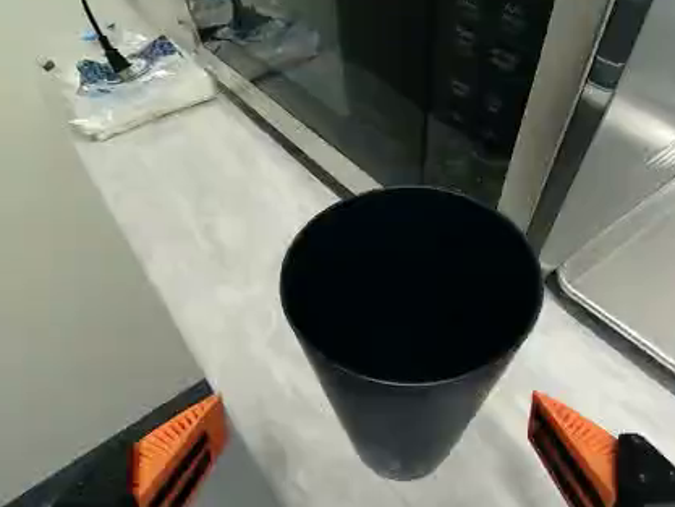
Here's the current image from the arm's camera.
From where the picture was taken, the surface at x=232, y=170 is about 0.481 m away.
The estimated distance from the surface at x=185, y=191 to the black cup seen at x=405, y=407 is 0.413 m.
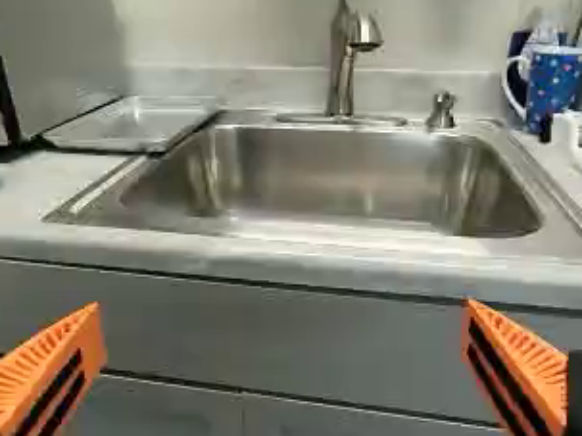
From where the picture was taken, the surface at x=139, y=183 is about 0.656 m away.
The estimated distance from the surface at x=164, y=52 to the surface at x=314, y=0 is 0.353 m.
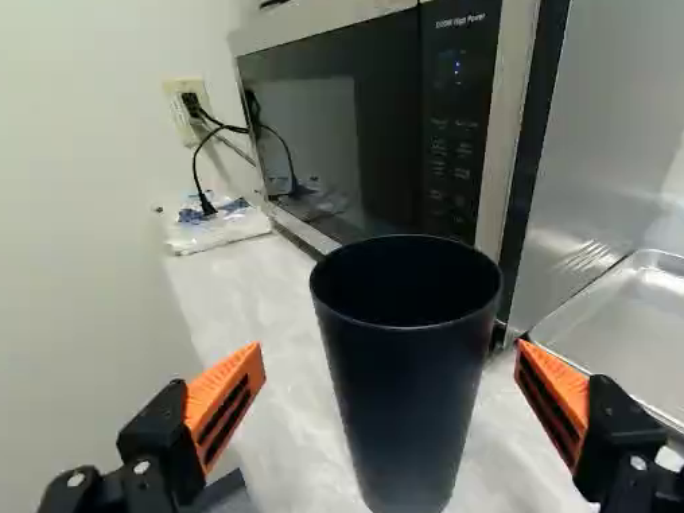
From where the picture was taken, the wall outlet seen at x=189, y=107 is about 0.691 m away.
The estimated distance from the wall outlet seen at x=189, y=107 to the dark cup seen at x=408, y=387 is 0.734 m.
